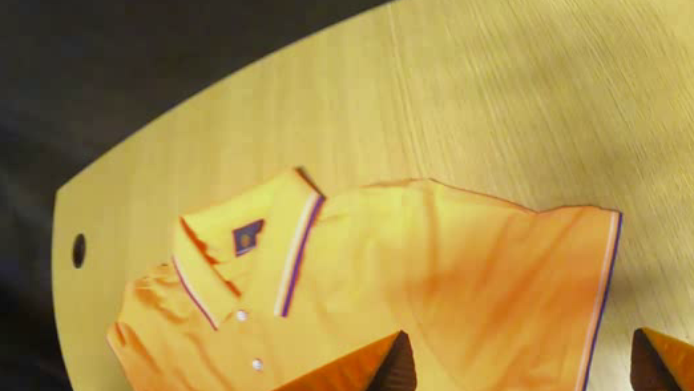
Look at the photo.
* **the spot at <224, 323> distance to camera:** 348 mm.
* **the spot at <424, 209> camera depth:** 288 mm.
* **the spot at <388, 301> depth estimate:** 281 mm.
